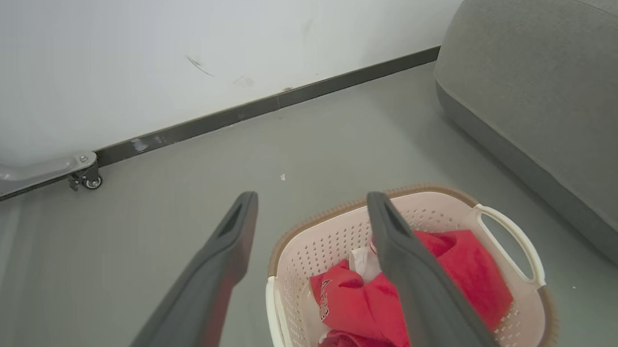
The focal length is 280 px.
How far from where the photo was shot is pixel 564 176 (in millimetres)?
410

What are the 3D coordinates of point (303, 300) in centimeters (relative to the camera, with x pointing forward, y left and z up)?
(42.7, 0.8, -19.9)

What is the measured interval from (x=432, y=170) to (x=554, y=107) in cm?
25.8

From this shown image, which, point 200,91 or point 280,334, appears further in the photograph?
point 200,91

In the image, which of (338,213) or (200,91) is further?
(200,91)

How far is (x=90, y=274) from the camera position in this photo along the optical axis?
0.512 meters

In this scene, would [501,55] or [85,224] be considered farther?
[85,224]

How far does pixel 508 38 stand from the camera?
432 mm

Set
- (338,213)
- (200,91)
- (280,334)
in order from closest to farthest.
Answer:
(280,334), (338,213), (200,91)

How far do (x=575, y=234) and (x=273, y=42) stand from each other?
752 millimetres

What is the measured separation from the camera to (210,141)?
2.413 feet

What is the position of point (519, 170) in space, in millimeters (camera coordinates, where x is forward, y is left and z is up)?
(508, -407, 5)

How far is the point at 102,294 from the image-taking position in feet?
1.591

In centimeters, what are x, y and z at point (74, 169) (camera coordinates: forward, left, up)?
(61.0, 51.8, 0.8)

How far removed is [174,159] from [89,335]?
1.314 feet

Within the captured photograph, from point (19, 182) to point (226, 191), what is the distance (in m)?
0.439

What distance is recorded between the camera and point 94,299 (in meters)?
0.481

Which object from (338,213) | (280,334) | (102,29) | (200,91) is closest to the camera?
(280,334)

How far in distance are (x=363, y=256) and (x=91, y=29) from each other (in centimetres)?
64.6

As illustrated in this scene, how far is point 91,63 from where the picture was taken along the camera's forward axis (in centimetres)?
55.1

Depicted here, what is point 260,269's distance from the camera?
1.606ft

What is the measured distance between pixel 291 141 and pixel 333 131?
11.0 cm

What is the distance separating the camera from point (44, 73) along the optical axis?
53.1cm
